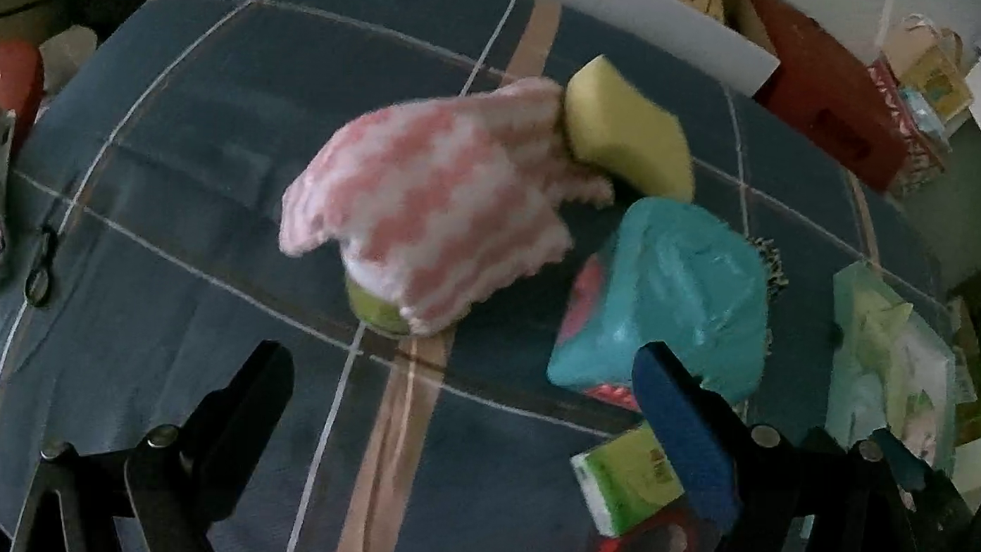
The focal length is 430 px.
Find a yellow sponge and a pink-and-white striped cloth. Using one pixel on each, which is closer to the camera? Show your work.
Yellow sponge: at (628, 136), depth ≈ 22.1 cm
Pink-and-white striped cloth: at (434, 200), depth ≈ 12.1 cm
Comparison: 12.1 < 22.1
Answer: pink-and-white striped cloth
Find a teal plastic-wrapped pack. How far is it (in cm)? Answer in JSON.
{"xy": [667, 298], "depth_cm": 14.3}
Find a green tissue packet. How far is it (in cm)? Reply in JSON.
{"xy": [628, 481], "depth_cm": 16.2}
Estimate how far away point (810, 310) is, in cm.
25.3
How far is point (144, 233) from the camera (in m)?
0.195
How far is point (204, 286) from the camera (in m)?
0.192
